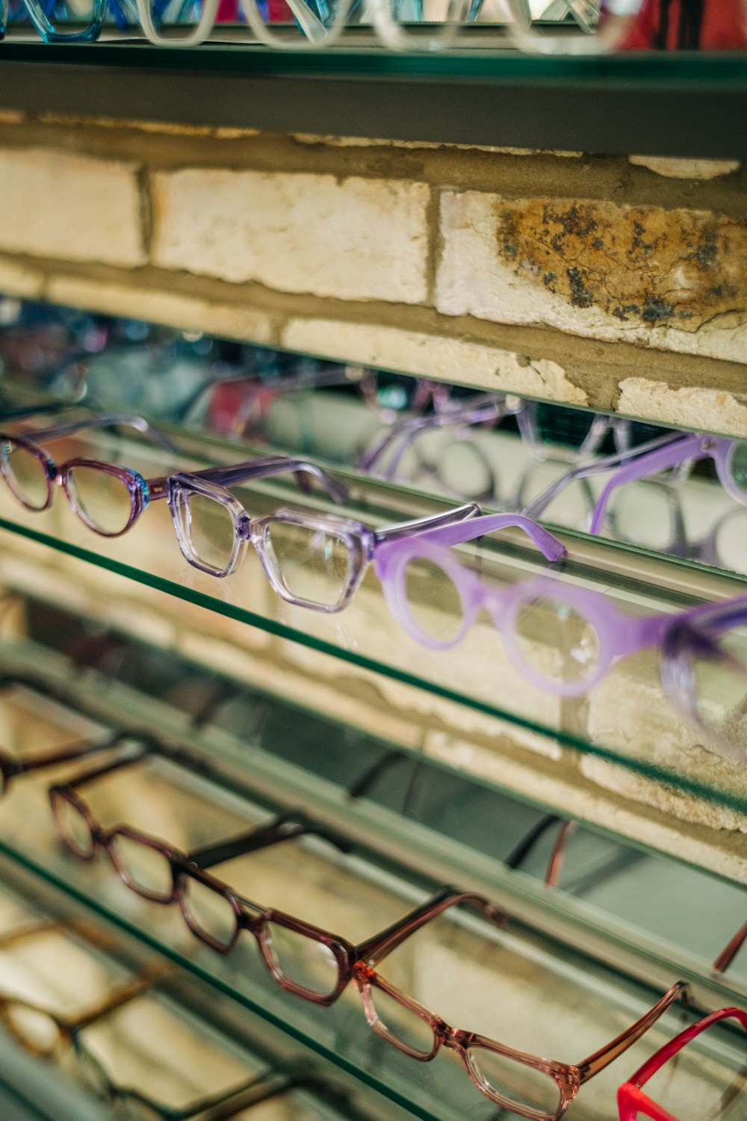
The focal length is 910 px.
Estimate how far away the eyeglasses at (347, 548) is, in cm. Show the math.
Edges: (170, 511), (564, 556)
Real span ≈ 26.3 cm
Apparent span = √((564 − 170)² + (556 − 511)²) = 397 px
Distance = focal length × real span ÷ apparent span = 910 × 26.3 ÷ 397 = 60.3 cm
